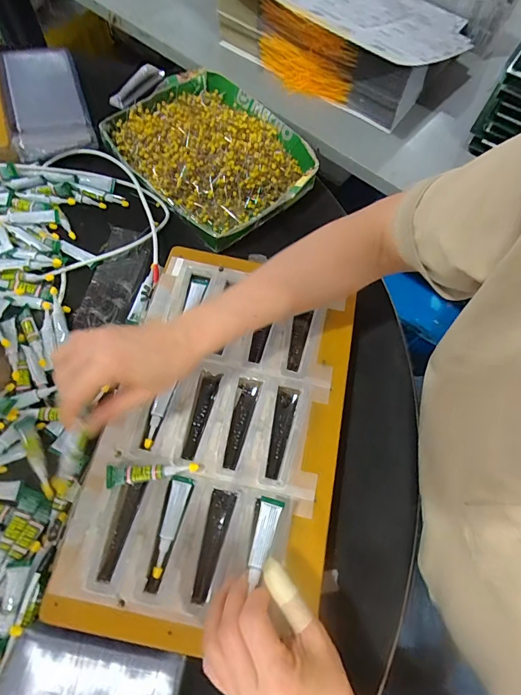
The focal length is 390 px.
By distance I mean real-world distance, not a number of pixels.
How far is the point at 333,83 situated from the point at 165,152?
0.308 m

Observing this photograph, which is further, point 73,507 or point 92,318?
point 92,318

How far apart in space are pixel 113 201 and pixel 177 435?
347mm

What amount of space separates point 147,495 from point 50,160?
0.491 m

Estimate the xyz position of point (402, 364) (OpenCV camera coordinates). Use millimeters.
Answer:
(171, 21, 476)

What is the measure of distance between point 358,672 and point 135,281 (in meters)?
0.471

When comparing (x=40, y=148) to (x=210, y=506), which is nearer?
(x=210, y=506)

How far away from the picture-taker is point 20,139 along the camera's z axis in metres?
0.549

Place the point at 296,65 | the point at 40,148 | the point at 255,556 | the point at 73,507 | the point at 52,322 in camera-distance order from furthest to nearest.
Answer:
1. the point at 296,65
2. the point at 40,148
3. the point at 52,322
4. the point at 73,507
5. the point at 255,556

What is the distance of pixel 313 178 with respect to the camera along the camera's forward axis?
1.775 ft

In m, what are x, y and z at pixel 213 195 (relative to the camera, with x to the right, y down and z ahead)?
(-0.065, -0.209, 0.543)

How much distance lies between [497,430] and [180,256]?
14.51 inches

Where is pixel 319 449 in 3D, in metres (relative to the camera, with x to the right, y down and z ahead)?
(0.059, 0.102, 0.392)

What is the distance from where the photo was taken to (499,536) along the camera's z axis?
222 millimetres

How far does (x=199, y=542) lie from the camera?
0.354 meters

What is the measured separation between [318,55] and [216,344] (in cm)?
54.2

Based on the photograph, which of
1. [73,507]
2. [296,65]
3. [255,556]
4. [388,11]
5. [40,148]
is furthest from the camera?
[388,11]

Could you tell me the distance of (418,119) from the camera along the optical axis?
70.0 cm

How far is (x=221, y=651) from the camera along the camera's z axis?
26.4 centimetres

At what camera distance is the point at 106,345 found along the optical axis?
31.4 cm

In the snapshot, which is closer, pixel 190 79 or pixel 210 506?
pixel 210 506

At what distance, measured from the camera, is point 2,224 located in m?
0.499

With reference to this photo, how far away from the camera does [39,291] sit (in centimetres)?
47.2
